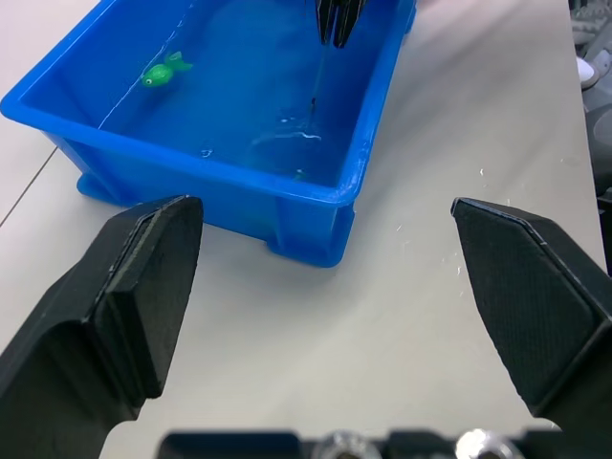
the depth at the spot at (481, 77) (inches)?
Roughly 12.0 inches.
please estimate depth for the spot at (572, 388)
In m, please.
Depth: 0.061 metres.
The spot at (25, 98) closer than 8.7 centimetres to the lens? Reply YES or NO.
NO
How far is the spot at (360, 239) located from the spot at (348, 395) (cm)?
Straight line: 9.1 centimetres.
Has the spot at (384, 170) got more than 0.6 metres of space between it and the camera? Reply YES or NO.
NO
